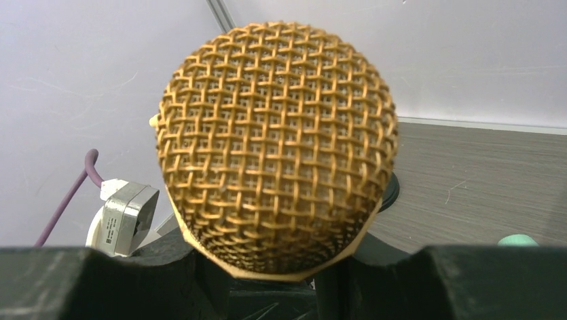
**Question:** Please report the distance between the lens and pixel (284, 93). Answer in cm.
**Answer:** 6.2 centimetres.

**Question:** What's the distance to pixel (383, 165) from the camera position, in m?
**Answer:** 0.065 metres.

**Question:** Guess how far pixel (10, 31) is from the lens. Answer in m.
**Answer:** 0.521 metres.

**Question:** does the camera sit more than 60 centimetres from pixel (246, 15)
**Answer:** Yes.

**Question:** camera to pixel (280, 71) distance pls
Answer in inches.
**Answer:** 2.5 inches.

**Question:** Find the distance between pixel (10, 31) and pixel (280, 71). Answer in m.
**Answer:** 0.705 metres.

